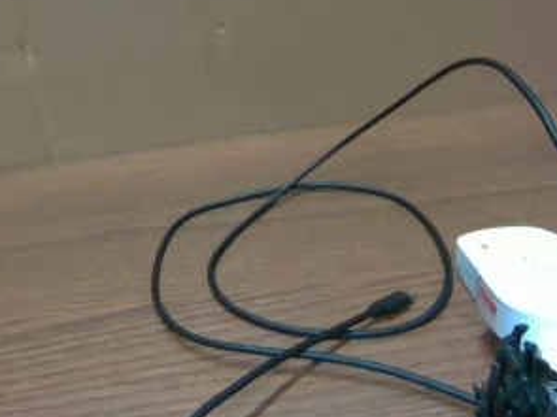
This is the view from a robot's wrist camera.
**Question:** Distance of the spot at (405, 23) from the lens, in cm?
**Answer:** 59.6cm

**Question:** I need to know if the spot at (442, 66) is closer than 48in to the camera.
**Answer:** Yes

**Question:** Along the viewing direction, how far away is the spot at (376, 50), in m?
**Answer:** 0.606m

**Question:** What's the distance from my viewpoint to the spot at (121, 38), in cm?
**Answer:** 56.7cm

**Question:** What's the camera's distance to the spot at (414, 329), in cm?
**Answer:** 37.6cm

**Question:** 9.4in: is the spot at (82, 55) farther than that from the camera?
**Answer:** Yes

